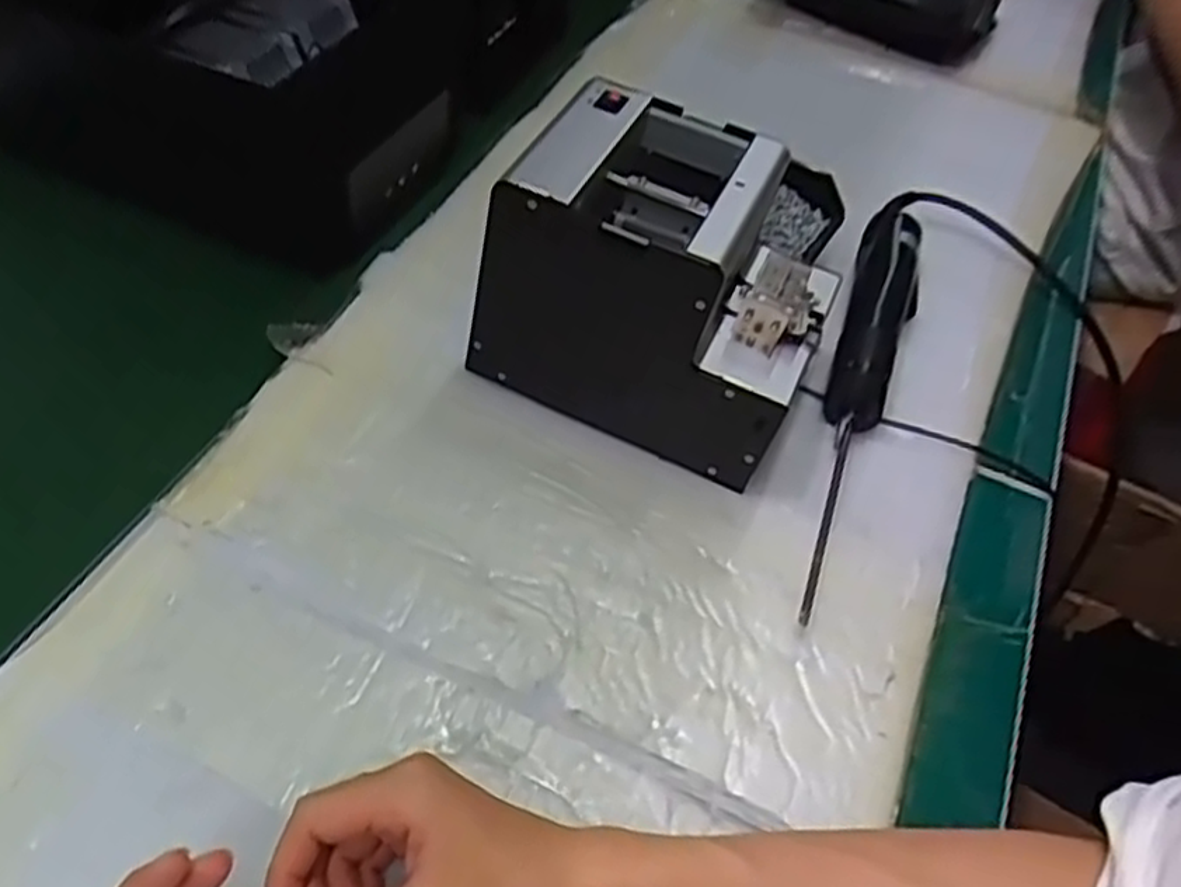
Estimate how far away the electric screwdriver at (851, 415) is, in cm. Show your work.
Edge pixels: (902, 205), (803, 626)
Actual size parallel to the image plane ≈ 26.4 cm
Apparent size = √((902 − 803)² + (626 − 205)²) = 432 px
Focal length ≈ 940 px
Depth = focal length × actual size / apparent size = 940 × 26.4 / 432 = 57.4 cm
